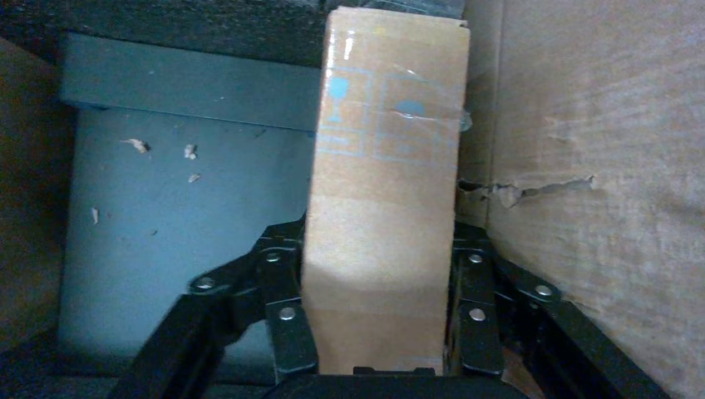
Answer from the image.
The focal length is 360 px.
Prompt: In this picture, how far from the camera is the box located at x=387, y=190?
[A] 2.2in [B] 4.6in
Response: B

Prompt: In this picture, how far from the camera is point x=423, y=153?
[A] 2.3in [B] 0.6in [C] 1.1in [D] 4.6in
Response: D

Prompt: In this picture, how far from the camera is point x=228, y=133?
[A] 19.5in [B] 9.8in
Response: B

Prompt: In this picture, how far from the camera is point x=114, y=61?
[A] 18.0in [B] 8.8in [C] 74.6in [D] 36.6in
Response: B

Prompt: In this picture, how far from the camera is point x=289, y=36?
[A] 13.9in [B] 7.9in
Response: B

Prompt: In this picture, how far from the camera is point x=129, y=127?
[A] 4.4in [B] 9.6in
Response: B

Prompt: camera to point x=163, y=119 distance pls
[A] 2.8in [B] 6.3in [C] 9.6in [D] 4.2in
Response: C

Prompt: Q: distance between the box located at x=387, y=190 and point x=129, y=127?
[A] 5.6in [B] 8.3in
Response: B

